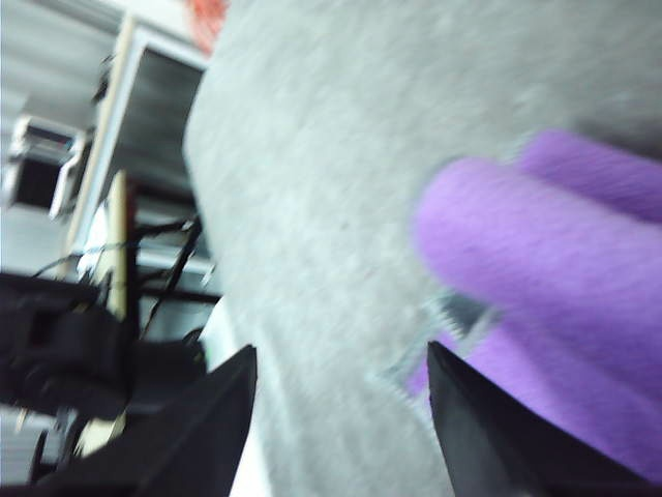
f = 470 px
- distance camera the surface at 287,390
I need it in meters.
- I'd say 0.288 m.
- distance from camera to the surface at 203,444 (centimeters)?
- Depth: 8.6 cm.
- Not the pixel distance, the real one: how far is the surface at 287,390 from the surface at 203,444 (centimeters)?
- Straight line: 20.9 cm.
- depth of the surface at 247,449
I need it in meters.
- Close to 0.315 m.
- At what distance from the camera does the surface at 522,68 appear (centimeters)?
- Roughly 18.7 cm.
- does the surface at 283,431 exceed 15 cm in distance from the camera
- Yes.
